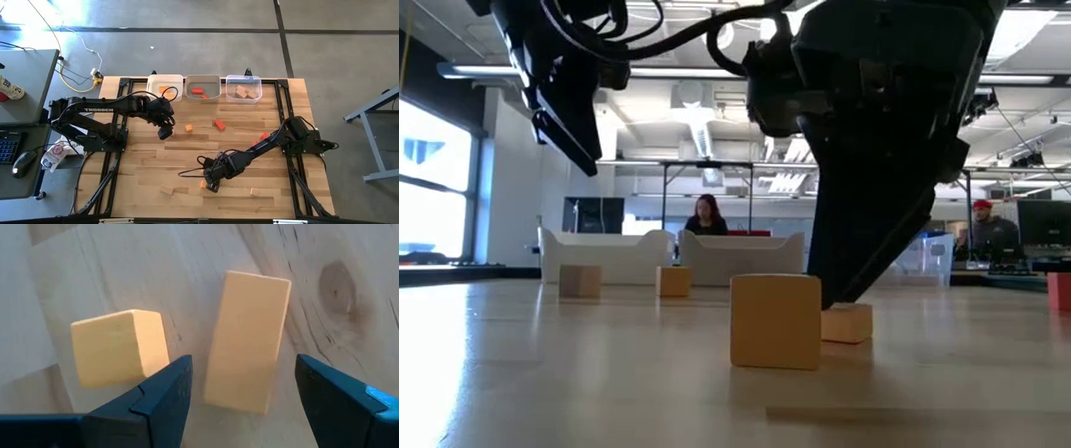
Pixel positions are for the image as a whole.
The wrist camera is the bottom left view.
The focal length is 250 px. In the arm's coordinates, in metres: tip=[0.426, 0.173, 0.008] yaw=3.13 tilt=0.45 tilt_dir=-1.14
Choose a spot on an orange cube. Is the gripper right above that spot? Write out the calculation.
Orange cube: pixel (119, 346)
Where the gripper would land: (246, 364)
Error right in the image ~ -0.052 m
Error up in the image ~ 0.007 m
Image right, in the arm's axes = (cos(yaw), sin(yaw)) = (cos(3.13), sin(3.13)) = (-1.000, 0.012)
Image up, in the arm's axes = (-sin(yaw), cos(yaw)) = (-0.012, -1.000)
Move = error right * image right + error up * image up = -0.052 * (-1.000, 0.012) + 0.007 * (-0.012, -1.000) = (0.052, -0.008) m
Target = tip + move = (0.426, 0.173) + (0.052, -0.008) = (0.478, 0.165) m
Distance to move = sqrt(0.052**2 + (-0.008)**2) = 0.053 m
Lined up (within 0.02 m)? 0.053 >= 0.02, so no
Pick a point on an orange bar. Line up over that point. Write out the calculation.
Orange bar: pixel (246, 340)
Where the gripper would land: (246, 364)
Error right in the image ~ 0.001 m
Error up in the image ~ 0.011 m
Image right, in the arm's axes = (cos(yaw), sin(yaw)) = (cos(3.13), sin(3.13)) = (-1.000, 0.012)
Image up, in the arm's axes = (-sin(yaw), cos(yaw)) = (-0.012, -1.000)
Move = error right * image right + error up * image up = 0.001 * (-1.000, 0.012) + 0.011 * (-0.012, -1.000) = (-0.001, -0.011) m
Target = tip + move = (0.426, 0.173) + (-0.001, -0.011) = (0.425, 0.162) m
Distance to move = sqrt((-0.001)**2 + (-0.011)**2) = 0.011 m
Lined up already (within 0.02 m)? 0.011 < 0.02, so yes
